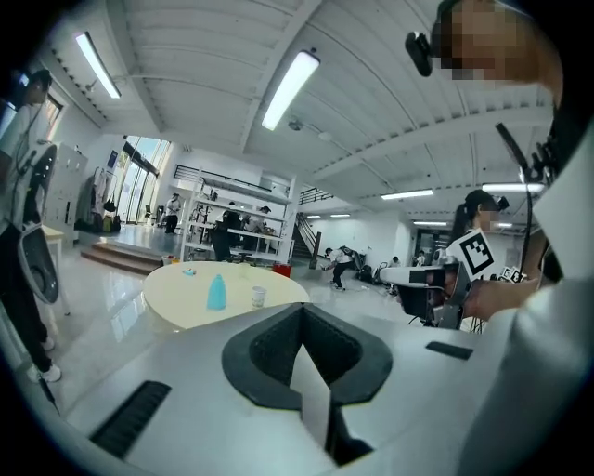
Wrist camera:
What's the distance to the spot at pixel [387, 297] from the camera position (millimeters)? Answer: Close to 3225 millimeters.
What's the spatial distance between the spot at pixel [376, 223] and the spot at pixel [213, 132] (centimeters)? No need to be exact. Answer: Just about 551 centimeters.
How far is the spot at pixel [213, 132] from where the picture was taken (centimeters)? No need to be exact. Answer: I'd say 220 centimeters.
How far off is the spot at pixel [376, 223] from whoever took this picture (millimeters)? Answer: Its depth is about 4763 millimeters.
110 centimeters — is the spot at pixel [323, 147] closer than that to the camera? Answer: Nope.
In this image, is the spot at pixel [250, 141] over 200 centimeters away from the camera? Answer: Yep.
